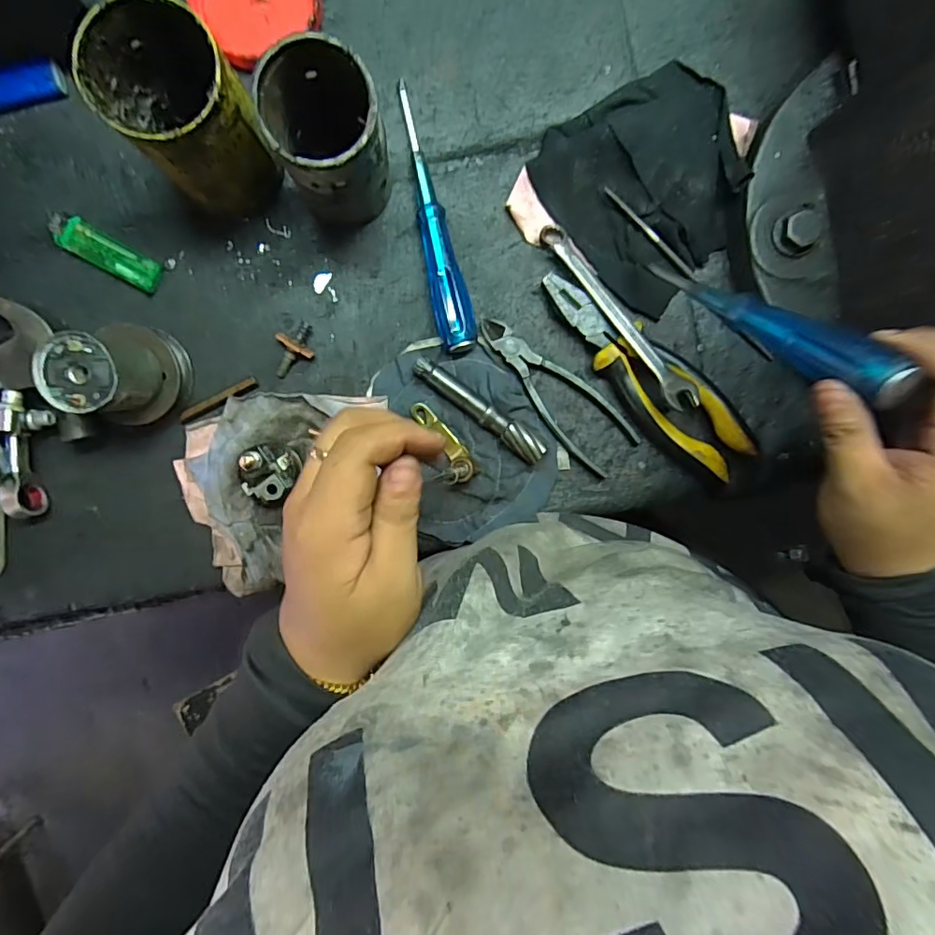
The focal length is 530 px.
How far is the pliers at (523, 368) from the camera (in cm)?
40.4
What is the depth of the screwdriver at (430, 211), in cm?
38.6
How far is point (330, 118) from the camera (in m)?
0.307
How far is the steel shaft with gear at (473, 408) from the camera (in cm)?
39.7
